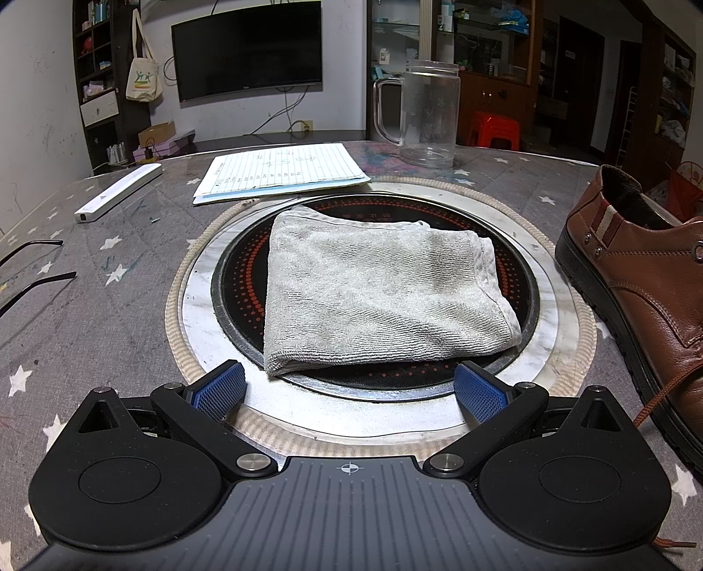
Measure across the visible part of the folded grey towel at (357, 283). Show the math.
Physical span ≈ 13.9 cm
Endpoints: (266, 293), (496, 270)
Span in pixels = √((496 - 266)² + (293 - 270)²) = 231 px
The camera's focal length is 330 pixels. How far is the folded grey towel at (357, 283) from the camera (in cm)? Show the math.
Depth = focal length × physical span / span in pixels = 330 × 13.9 / 231 = 19.9 cm
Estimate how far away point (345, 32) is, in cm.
166.7
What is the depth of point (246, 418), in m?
0.131
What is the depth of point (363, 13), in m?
1.432
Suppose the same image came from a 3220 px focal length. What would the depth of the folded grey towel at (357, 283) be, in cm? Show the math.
Depth = focal length × physical span / span in pixels = 3220 × 13.9 / 231 = 193.8 cm
